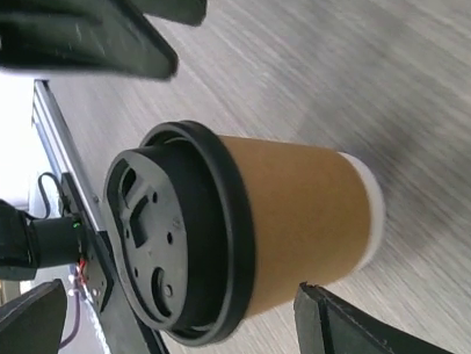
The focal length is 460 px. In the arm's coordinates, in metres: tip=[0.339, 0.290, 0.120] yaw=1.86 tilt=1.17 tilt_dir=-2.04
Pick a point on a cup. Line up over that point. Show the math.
Cup: pixel (224, 222)
Where the gripper would land: (191, 292)
Offset right in the picture ~ 0.005 m
Offset up in the picture ~ 0.024 m
Picture right, in the arm's axes = (cos(yaw), sin(yaw)) = (cos(1.86), sin(1.86)) = (-0.285, 0.958)
Picture up, in the arm's axes = (-sin(yaw), cos(yaw)) = (-0.958, -0.285)
Move = offset right * picture right + offset up * picture up = 0.005 * (-0.285, 0.958) + 0.024 * (-0.958, -0.285) = (-0.024, -0.002) m
Goal = tip + move = (0.339, 0.290) + (-0.024, -0.002) = (0.315, 0.288) m
Length of the move = sqrt((-0.024)**2 + (-0.002)**2) = 0.024 m
Lined up already (within 0.02 m)? 0.024 >= 0.02, so no
